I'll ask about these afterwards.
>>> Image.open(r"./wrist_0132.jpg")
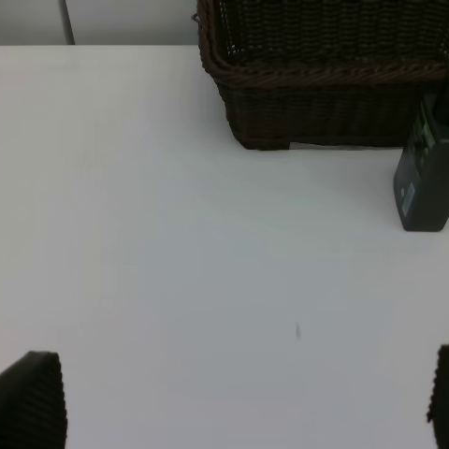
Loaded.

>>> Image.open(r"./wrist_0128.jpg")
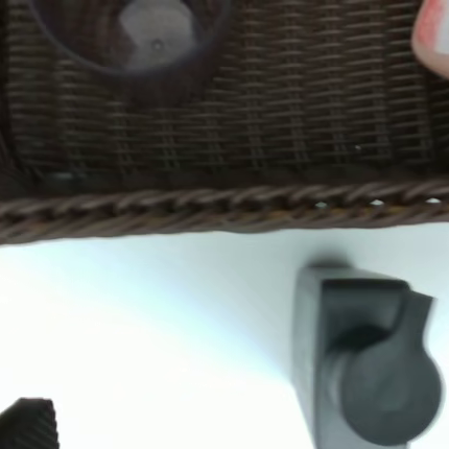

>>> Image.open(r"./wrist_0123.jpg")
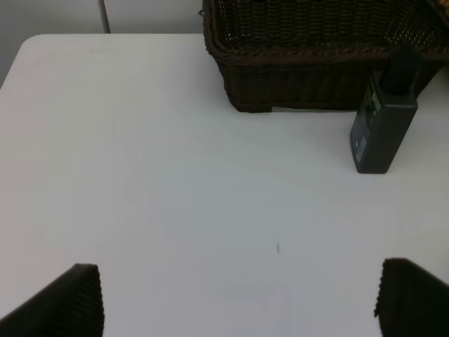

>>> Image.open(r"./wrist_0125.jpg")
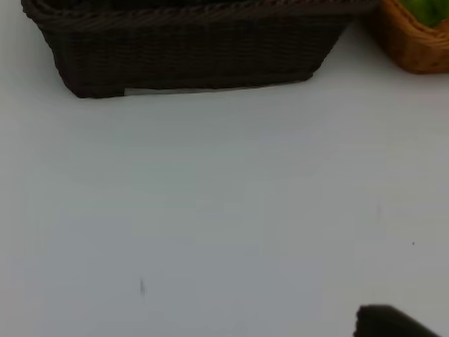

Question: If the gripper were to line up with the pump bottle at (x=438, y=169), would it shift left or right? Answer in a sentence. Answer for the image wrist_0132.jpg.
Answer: That's right.

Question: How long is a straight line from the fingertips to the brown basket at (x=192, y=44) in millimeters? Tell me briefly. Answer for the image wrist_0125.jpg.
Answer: Close to 396 millimeters.

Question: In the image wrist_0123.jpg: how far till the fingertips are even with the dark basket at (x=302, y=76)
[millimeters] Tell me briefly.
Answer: Something like 384 millimeters.

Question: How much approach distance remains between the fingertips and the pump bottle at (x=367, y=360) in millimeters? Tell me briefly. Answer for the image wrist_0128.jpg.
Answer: 58 millimeters or so.

